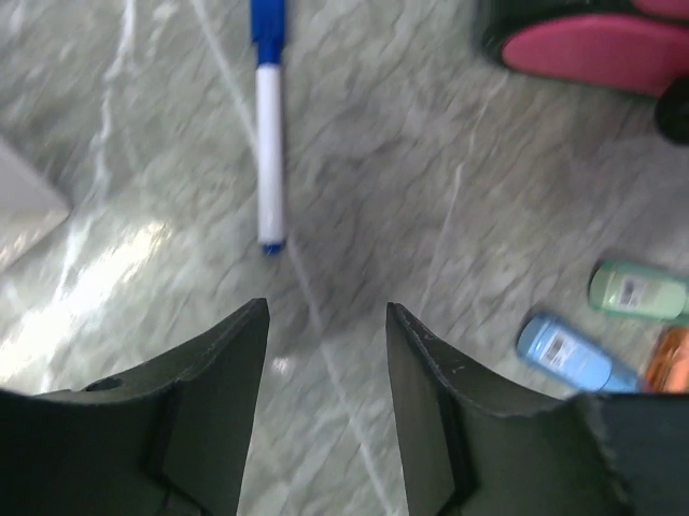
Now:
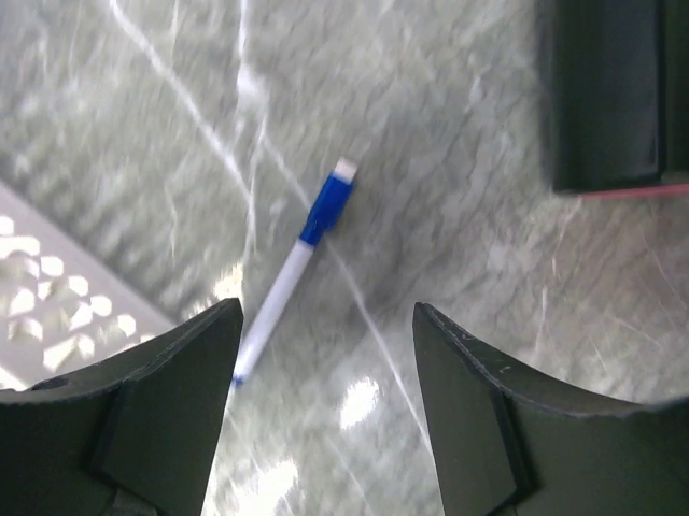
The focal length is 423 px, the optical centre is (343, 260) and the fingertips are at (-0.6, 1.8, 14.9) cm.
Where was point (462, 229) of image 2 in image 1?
[380, 83]
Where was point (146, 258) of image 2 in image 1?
out of view
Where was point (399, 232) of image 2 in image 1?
[309, 72]
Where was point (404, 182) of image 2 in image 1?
[320, 15]
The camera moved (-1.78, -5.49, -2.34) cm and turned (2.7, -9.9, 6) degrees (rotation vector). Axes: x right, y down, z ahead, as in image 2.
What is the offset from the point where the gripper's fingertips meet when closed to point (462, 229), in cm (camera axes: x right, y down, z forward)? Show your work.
In image 1: (380, 83)
Lens distortion: small
Without the rotation = (380, 83) rotated by (-2.7, 9.9, -6) degrees = (436, 95)
Parallax in y = 95 - 229 = -134 px
Pixels from centre = 95 - 260 = -165 px
Depth = (focal length × move down - pixels from centre × move ahead) / parallax = (423 × (-5.49) - (-165) × (-2.34)) / (-134) = (-2322.27 - 386.1) / (-134) = -2708.37 / (-134) = 20.2 cm
Right of the camera = (x - centre x) × depth / focal length = (462 - 343) × 20.2 / 423 = 5.7 cm
Down from the camera = (y - centre y) × depth / focal length = (229 - 260) × 20.2 / 423 = -1.5 cm
From the fingertips = (right, down, depth) - fingertips = (5.7, -1.5, 20.2) - (-0.6, 1.8, 14.9) = (6.3, -3.3, 5.3) cm
Between the fingers? no
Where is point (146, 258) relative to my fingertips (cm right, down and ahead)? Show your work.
In image 1: out of view, so can't triangulate
Depth by eye ≈ 19.2 cm
Right of the camera = (x - centre x) × depth / focal length = (146 - 343) × 19.2 / 423 = -8.9 cm
Down from the camera = (y - centre y) × depth / focal length = (258 - 260) × 19.2 / 423 = -0.1 cm
From the fingertips = (right, down, depth) - fingertips = (-8.9, -0.1, 19.2) - (-0.6, 1.8, 14.9) = (-8.3, -1.9, 4.3) cm
Between the fingers? no
